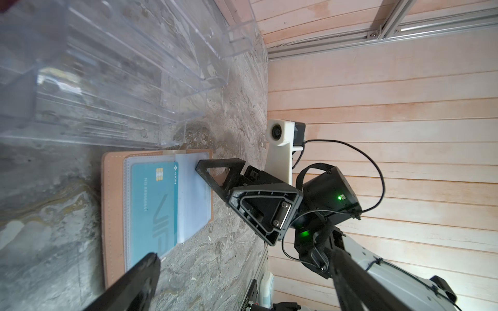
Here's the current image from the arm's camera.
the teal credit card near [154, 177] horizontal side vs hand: Left.
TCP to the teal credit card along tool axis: 0.075 m.
